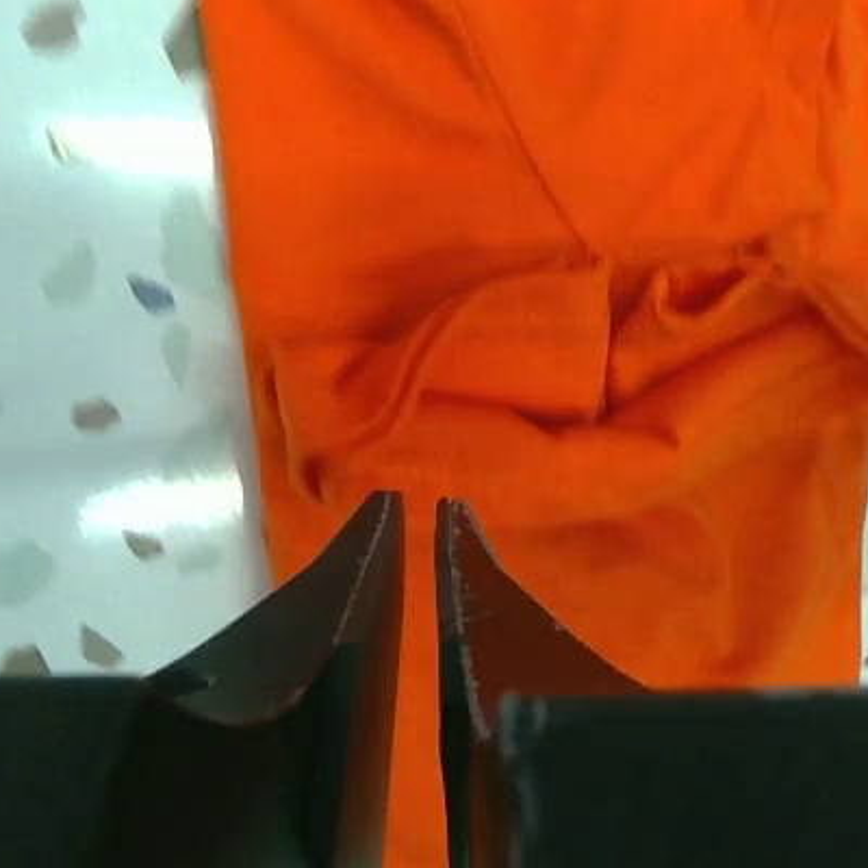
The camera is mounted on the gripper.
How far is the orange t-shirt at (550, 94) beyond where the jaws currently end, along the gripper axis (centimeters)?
12
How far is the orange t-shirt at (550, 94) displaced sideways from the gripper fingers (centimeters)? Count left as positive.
-3
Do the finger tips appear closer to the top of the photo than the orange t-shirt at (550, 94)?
no
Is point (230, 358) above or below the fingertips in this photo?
above
